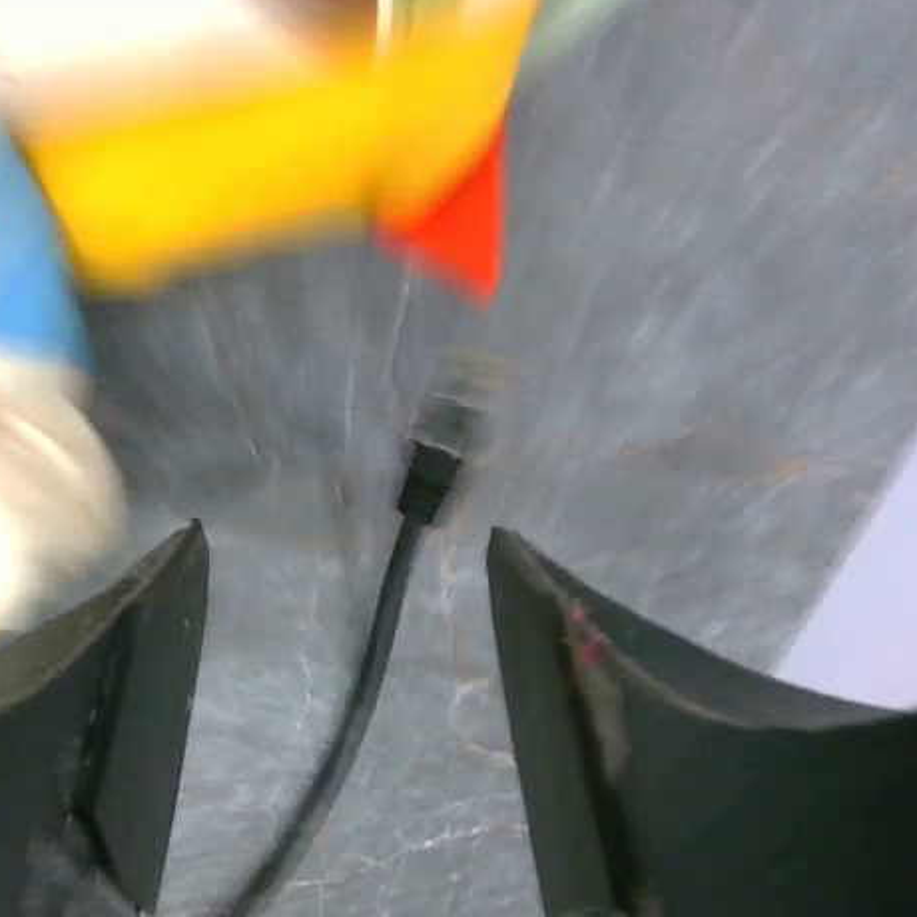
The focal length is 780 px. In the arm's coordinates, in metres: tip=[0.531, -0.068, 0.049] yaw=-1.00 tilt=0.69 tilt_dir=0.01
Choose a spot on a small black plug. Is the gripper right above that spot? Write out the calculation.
Small black plug: pixel (425, 483)
Where the gripper would land: (281, 486)
Offset right in the picture ≈ 0.037 m
Offset up in the picture ≈ -0.005 m
Picture right, in the arm's axes = (cos(yaw), sin(yaw)) = (cos(-1.00), sin(-1.00)) = (0.540, -0.841)
Picture up, in the arm's axes = (-sin(yaw), cos(yaw)) = (0.841, 0.540)
Move = offset right × picture right + offset up × picture up = 0.037 × (0.540, -0.841) + (-0.005) × (0.841, 0.540) = (0.016, -0.034) m
New position = tip + move = (0.531, -0.068) + (0.016, -0.034) = (0.547, -0.102) m
Distance to move = √(0.016² + (-0.034)²) = 0.038 m
Lined up (within 0.02 m)? 0.038 ≥ 0.02, so no
